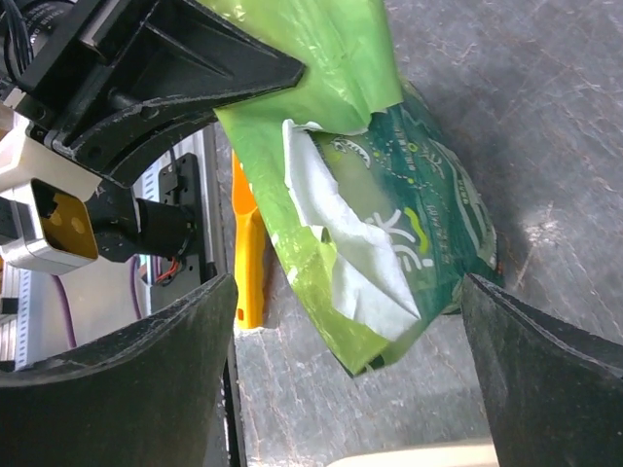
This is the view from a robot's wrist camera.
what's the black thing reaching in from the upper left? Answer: a black robot gripper
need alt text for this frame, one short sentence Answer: A black robot gripper holds the edge of a torn green bag on a speckled dark grey surface.
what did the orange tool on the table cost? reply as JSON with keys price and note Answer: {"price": null, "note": "can't tell the price from a photo"}
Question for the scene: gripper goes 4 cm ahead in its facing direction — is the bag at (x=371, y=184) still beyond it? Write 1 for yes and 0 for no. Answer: 1
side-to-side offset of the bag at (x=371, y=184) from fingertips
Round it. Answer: right by 1 cm
